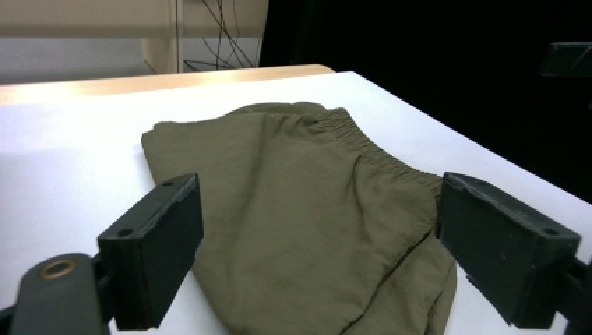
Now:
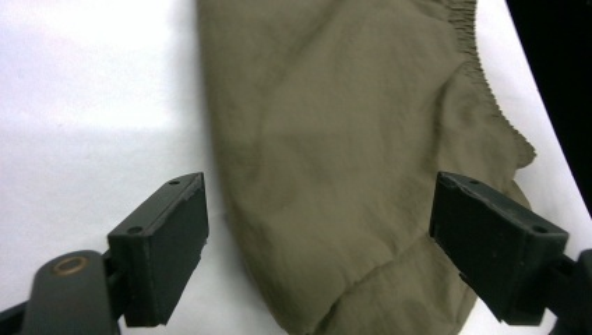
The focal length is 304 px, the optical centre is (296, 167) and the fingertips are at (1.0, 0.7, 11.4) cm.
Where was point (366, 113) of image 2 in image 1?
[303, 226]
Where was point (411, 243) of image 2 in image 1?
[371, 295]
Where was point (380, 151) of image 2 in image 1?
[325, 244]
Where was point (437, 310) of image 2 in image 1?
[408, 331]
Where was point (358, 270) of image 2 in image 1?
[331, 330]
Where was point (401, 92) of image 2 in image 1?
[322, 200]
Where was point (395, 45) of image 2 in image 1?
[305, 175]
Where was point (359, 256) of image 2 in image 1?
[331, 321]
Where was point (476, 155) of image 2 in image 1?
[395, 209]
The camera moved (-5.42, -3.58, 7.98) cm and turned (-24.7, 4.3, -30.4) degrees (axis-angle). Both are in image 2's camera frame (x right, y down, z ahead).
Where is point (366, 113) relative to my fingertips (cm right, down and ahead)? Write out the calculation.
Match in image 1: (303, 226)
Lens distortion: small
With the camera's turn undone = (303, 226) rotated by (24.7, -4.3, 30.4) degrees = (284, 88)
Disparity in x = 284 - 366 = -82 px
Pixels from centre = 284 - 296 = -12 px
Depth = (focal length * move right - pixels from centre * move ahead) / disparity = (304 * (-5.42) - (-12) * 7.98) / (-82) = (-1647.68 - (-95.76)) / (-82) = -1551.92 / (-82) = 18.9 cm
Right of the camera = (x - centre x) * depth / focal length = (366 - 296) * 18.9 / 304 = 4.4 cm
Down from the camera = (y - centre y) * depth / focal length = (113 - 167) * 18.9 / 304 = -3.4 cm
Offset = (right, down, depth) - fingertips = (4.4, -3.4, 18.9) - (1.0, 0.7, 11.4) = (3.4, -4.1, 7.5) cm
Between the fingers? no
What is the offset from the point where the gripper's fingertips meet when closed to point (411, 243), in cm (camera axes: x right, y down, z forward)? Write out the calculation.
Match in image 1: (371, 295)
Lens distortion: small
With the camera's turn undone = (371, 295) rotated by (24.7, -4.3, 30.4) degrees = (307, 174)
Disparity in x = 307 - 411 = -104 px
Pixels from centre = 307 - 296 = 11 px
Depth = (focal length * move right - pixels from centre * move ahead) / disparity = (304 * (-5.42) - 11 * 7.98) / (-104) = (-1647.68 - 87.78) / (-104) = -1735.46 / (-104) = 16.7 cm
Right of the camera = (x - centre x) * depth / focal length = (411 - 296) * 16.7 / 304 = 6.3 cm
Down from the camera = (y - centre y) * depth / focal length = (243 - 167) * 16.7 / 304 = 4.2 cm
Offset = (right, down, depth) - fingertips = (6.3, 4.2, 16.7) - (1.0, 0.7, 11.4) = (5.3, 3.5, 5.3) cm
Between the fingers? no
